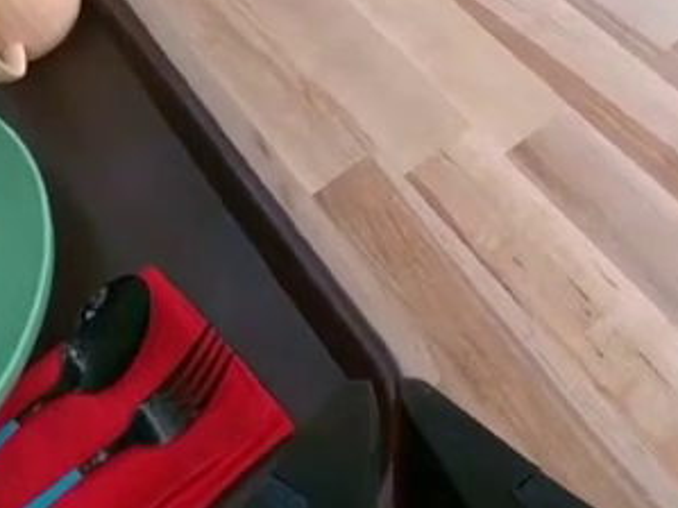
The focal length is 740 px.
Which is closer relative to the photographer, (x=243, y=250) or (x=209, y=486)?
(x=209, y=486)

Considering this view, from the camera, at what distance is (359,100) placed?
0.406 metres

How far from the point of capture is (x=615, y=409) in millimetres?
311

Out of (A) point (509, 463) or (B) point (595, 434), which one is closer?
(A) point (509, 463)

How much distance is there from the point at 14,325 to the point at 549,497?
0.337 m

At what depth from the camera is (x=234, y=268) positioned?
369mm

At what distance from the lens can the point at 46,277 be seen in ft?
1.133

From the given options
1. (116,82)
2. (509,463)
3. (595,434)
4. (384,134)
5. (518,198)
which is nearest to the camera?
(509,463)

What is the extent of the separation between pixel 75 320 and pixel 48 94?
15.8cm

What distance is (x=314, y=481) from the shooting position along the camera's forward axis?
2.80 inches

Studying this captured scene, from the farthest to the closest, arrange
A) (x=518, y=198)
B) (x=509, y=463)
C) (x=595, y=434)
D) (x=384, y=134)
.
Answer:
(x=384, y=134) → (x=518, y=198) → (x=595, y=434) → (x=509, y=463)

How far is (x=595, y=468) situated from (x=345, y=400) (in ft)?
0.787

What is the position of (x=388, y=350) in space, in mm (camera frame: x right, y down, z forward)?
(22, 42, 323)

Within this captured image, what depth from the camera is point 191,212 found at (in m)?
0.388

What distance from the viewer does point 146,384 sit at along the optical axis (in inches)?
13.52

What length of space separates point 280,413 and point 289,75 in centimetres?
19.7

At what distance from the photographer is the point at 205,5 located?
1.505 ft

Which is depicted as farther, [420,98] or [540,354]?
[420,98]

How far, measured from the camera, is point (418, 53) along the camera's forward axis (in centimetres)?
41.3

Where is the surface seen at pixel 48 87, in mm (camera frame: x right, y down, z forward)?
(-179, -102, 448)

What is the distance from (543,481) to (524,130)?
0.327 m

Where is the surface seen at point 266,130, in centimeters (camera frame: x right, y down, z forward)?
(-4.0, -6.8, 40.8)

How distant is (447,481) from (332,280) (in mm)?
269
